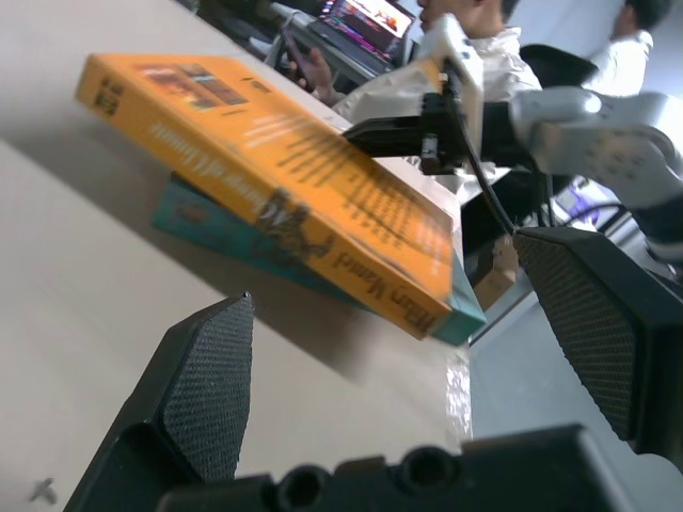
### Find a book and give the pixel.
(278, 161)

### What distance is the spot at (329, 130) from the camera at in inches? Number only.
12.8

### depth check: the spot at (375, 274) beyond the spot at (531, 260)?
yes

